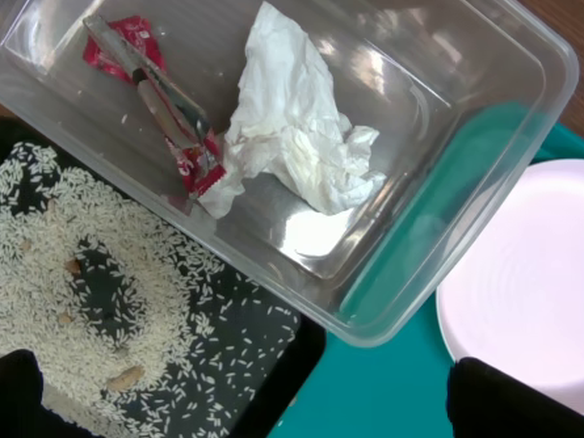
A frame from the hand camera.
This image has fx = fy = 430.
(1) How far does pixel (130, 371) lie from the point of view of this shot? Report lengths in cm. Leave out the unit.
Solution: 30.6
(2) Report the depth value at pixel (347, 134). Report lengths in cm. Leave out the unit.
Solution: 29.1
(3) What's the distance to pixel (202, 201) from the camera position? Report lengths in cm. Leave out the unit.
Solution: 27.7
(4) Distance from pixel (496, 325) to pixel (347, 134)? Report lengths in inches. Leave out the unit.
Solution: 7.3
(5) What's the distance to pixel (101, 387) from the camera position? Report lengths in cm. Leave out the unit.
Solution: 30.3
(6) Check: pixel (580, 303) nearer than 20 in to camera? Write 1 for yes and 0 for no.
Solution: 1
